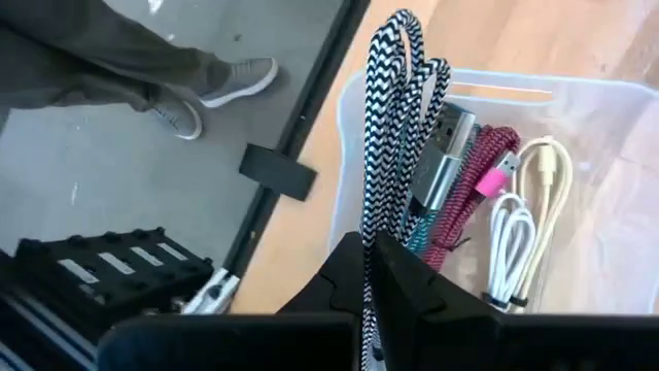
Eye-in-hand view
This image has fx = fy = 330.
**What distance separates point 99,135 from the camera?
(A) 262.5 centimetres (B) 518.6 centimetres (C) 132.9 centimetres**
C

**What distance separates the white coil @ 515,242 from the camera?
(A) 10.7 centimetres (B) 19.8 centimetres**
B

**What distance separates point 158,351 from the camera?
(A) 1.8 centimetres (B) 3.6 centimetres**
B

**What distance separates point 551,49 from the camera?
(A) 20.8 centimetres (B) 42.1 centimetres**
A

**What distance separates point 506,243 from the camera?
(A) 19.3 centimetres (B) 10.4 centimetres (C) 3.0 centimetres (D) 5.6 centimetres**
A

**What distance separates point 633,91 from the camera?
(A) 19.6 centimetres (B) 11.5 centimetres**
A

